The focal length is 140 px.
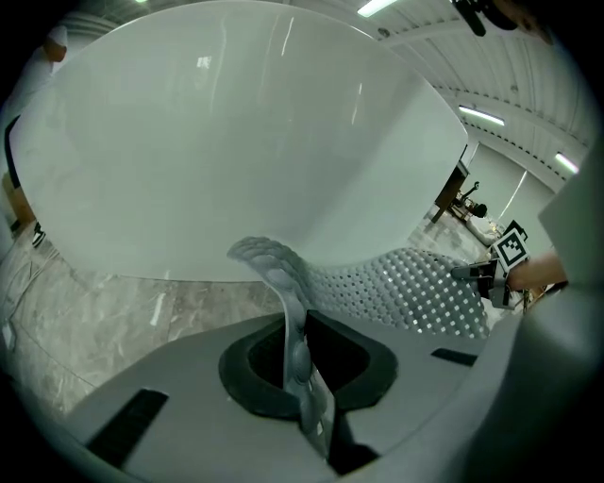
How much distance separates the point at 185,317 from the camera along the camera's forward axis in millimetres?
270

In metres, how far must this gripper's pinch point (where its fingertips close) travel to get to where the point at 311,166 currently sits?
0.192

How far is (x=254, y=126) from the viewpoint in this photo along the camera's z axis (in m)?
0.147

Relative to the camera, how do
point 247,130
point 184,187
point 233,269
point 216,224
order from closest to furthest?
point 247,130 → point 184,187 → point 216,224 → point 233,269

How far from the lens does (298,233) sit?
0.302 metres

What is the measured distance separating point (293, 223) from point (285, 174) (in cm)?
10.0

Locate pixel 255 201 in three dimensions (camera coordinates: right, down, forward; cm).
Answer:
(-7.9, -6.6, 22.6)

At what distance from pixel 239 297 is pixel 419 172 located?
0.539 m

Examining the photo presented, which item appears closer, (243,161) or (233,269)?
(243,161)

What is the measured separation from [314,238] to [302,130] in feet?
0.710

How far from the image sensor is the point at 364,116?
15.8 centimetres

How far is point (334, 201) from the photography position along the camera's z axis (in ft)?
0.861

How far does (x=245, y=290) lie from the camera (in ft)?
1.223

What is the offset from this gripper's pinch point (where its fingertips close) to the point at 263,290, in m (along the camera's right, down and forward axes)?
(-0.120, 0.086, 0.277)

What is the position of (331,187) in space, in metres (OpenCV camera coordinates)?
(0.050, -0.094, 0.238)

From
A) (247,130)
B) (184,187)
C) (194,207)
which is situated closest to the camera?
(247,130)

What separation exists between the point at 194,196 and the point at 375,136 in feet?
0.989

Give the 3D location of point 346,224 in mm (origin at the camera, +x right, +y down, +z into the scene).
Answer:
(100, -39, 316)

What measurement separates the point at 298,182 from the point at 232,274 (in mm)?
293

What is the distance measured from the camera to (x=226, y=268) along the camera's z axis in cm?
33.0

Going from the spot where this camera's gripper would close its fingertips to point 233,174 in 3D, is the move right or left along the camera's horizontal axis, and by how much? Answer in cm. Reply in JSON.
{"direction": "left", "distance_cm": 10.9}

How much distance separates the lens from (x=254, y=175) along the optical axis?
19.5 centimetres

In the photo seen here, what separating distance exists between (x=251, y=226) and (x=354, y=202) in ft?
0.683

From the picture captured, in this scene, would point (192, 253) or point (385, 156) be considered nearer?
point (385, 156)

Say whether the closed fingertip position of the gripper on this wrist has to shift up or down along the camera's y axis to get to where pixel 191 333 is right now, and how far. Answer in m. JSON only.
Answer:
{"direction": "down", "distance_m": 0.164}

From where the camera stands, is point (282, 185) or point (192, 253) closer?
point (282, 185)

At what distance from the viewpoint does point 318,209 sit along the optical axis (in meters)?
0.269
